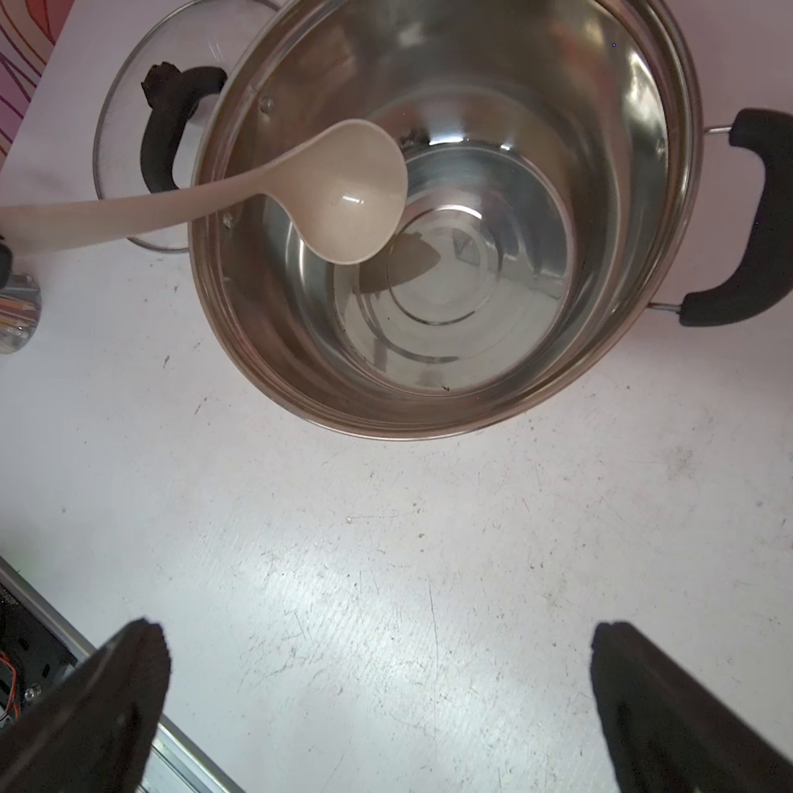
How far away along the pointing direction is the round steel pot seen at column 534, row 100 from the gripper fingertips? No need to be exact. 27 cm
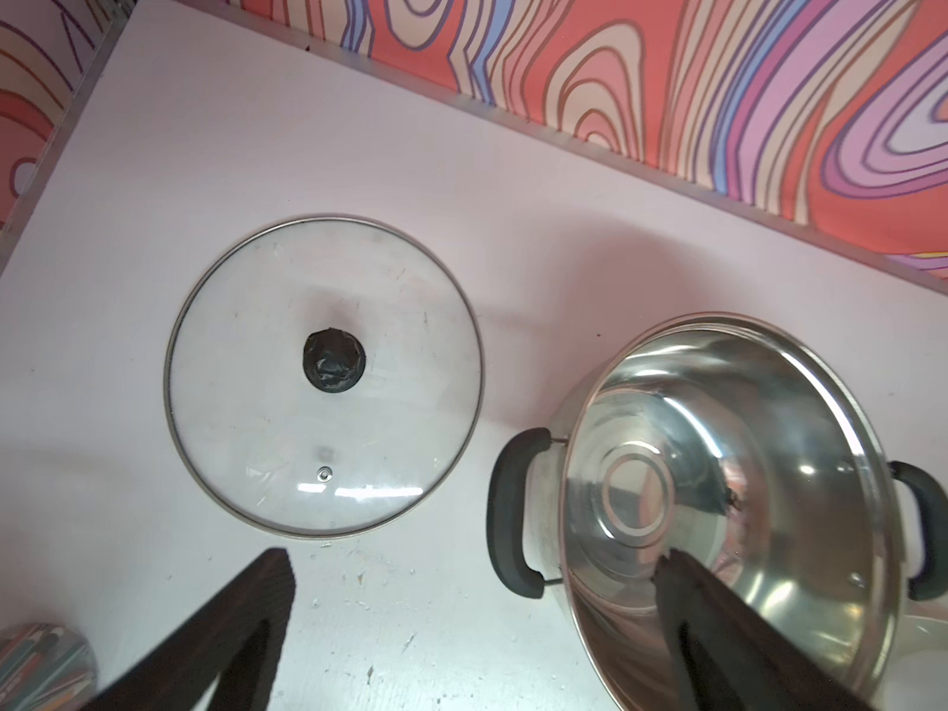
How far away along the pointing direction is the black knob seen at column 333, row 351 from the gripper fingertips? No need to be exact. 19 cm
